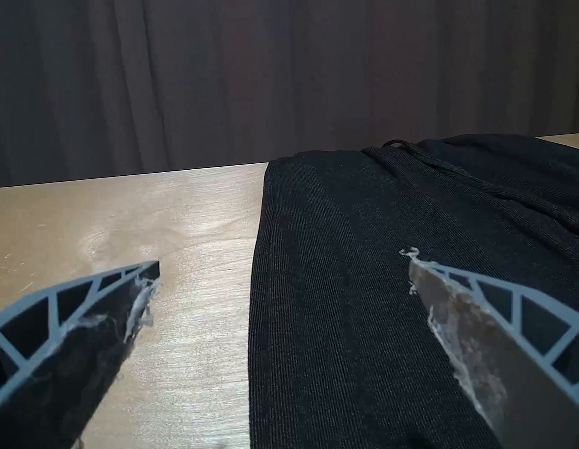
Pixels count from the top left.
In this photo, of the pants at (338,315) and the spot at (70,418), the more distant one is the pants at (338,315).
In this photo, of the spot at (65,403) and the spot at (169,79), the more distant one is the spot at (169,79).
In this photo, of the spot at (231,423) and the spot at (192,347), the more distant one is the spot at (192,347).
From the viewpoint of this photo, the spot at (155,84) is 1021 millimeters away.
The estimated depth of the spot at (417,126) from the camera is 1166 millimeters.
